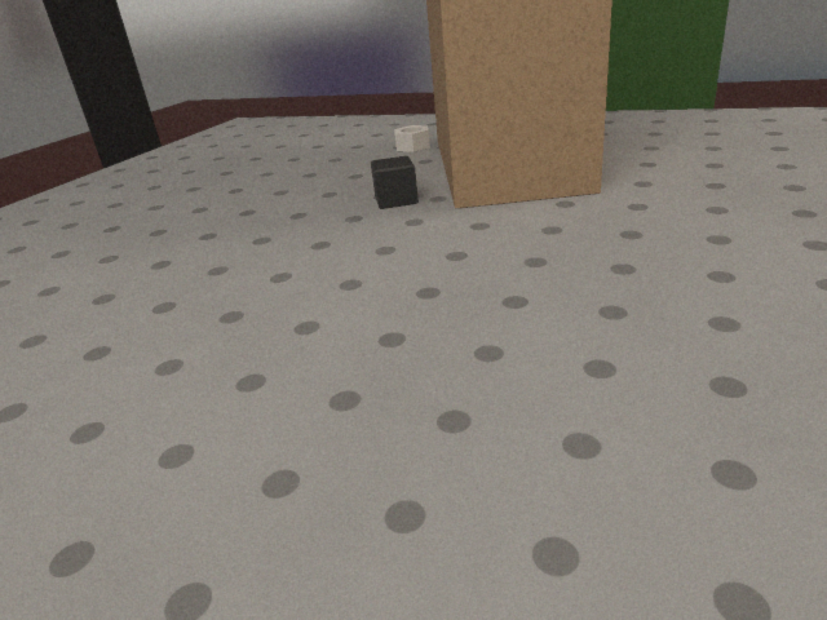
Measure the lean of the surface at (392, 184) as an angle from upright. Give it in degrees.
0
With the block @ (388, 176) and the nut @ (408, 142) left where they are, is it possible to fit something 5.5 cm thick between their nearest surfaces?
yes
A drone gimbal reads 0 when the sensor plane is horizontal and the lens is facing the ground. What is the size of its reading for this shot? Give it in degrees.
61
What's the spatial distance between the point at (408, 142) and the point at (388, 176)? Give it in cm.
12.3
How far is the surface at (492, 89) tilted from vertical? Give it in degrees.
0
